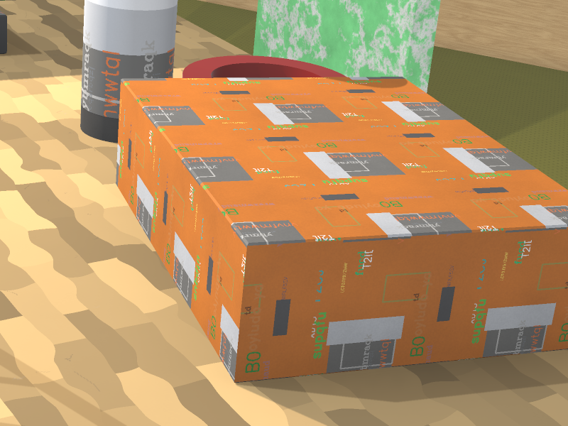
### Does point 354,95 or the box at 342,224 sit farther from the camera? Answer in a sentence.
That would be point 354,95.

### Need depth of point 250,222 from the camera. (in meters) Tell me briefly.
Maybe 0.453 m.

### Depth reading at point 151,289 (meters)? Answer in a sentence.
I'd say 0.525 m.

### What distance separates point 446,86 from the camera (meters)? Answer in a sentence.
Point 446,86 sits about 3.266 m away.

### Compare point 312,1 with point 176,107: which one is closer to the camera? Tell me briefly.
Point 176,107, it seems.

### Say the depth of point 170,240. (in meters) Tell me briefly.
0.534 m.

